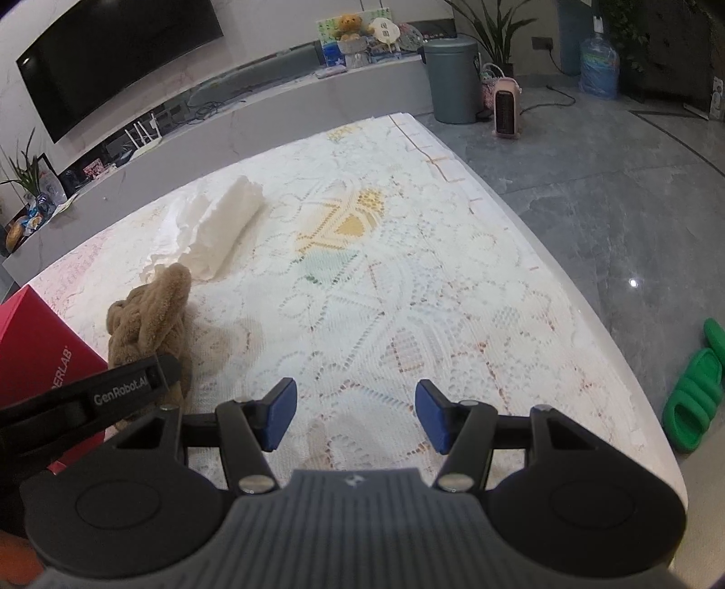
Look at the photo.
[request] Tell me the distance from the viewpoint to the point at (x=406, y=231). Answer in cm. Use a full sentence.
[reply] The point at (x=406, y=231) sits 25.8 cm from the camera.
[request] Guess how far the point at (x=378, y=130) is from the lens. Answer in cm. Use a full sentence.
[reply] In this image, the depth of the point at (x=378, y=130) is roughly 40.9 cm.
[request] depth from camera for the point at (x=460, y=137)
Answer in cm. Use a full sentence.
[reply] Relative to the camera, the point at (x=460, y=137) sits at a depth of 116.6 cm.
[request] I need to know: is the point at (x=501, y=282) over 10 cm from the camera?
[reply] Yes
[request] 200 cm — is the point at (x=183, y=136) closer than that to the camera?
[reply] Yes
